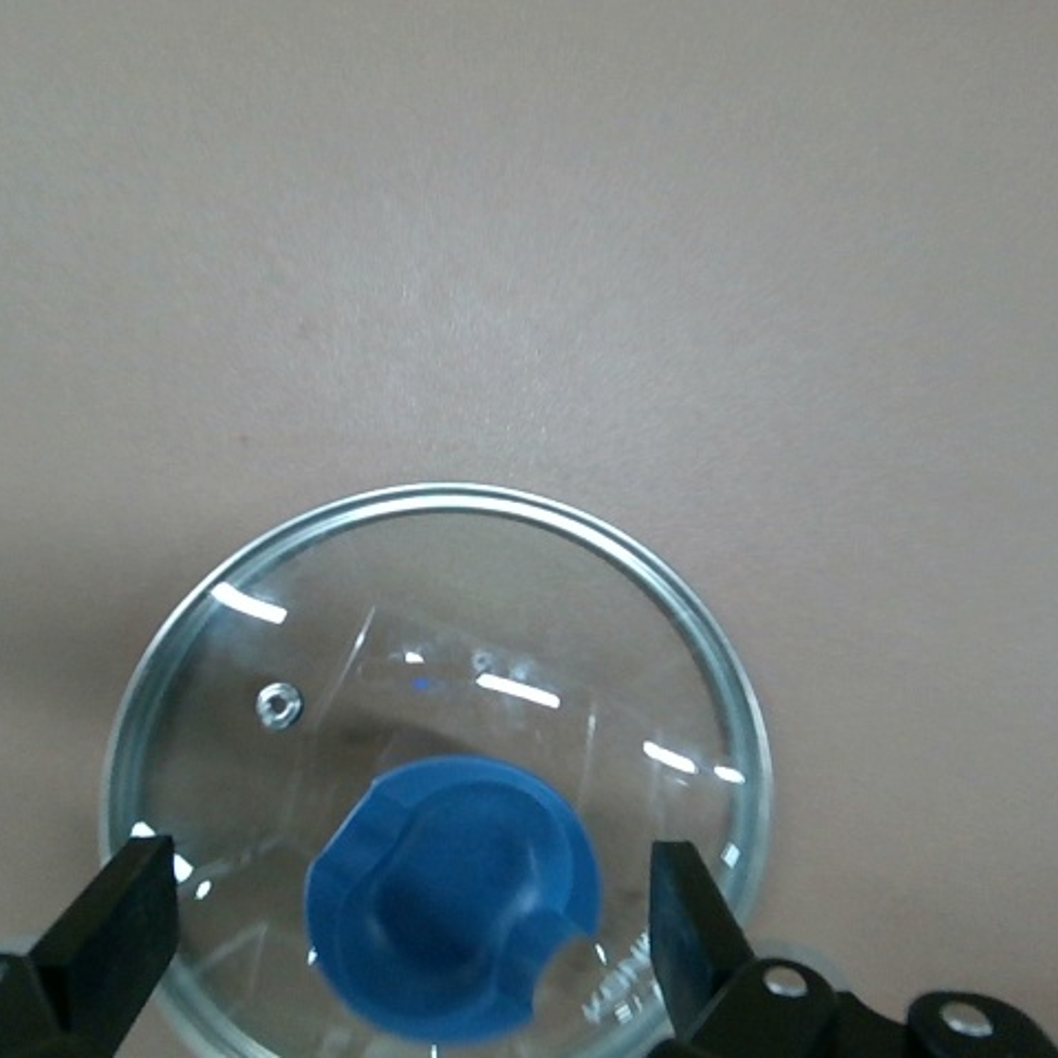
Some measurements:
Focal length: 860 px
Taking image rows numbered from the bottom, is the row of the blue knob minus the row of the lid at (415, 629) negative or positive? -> Negative.
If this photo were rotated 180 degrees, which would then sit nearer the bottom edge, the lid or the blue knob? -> The lid.
